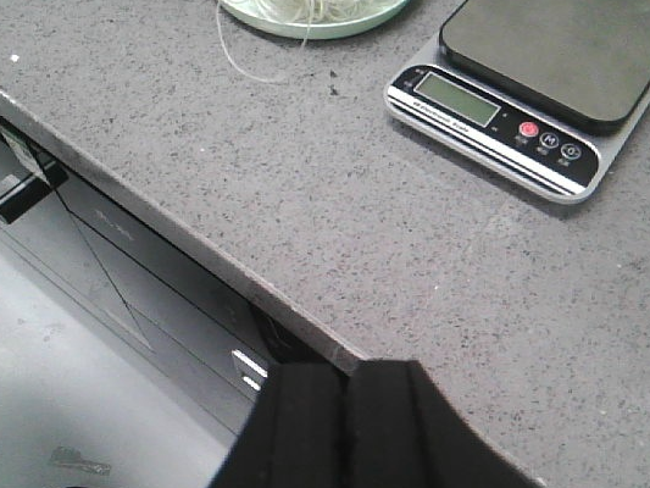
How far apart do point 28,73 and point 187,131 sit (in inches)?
4.99

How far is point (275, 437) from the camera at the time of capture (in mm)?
87

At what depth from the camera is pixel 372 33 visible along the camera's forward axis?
18.04 inches

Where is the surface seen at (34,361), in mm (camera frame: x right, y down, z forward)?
(-568, 230, 1189)

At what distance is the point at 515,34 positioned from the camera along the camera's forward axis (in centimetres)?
40.8

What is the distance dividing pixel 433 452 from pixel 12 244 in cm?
134.4

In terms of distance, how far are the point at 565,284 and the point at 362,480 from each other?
0.989 feet

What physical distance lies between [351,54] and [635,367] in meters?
0.282

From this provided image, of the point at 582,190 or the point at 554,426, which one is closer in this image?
the point at 554,426

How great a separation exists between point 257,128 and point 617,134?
0.232 m

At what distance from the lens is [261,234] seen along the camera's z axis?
363 mm

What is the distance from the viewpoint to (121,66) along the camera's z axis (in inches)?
17.09

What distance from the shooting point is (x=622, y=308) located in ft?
1.124

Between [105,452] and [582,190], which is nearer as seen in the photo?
[582,190]

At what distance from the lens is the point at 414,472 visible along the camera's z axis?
8.1cm

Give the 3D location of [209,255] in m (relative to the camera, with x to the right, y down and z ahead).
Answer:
(-0.071, 0.007, 0.367)

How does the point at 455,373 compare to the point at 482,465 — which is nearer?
the point at 482,465

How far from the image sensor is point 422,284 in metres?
0.348

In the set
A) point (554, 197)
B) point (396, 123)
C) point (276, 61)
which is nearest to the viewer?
point (554, 197)

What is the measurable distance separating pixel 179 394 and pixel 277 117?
2.830 feet

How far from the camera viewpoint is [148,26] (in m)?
0.457

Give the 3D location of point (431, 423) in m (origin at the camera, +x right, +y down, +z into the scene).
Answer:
(0.016, 0.027, 0.089)

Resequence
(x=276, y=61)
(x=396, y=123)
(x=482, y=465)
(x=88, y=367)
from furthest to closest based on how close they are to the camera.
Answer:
(x=88, y=367), (x=276, y=61), (x=396, y=123), (x=482, y=465)
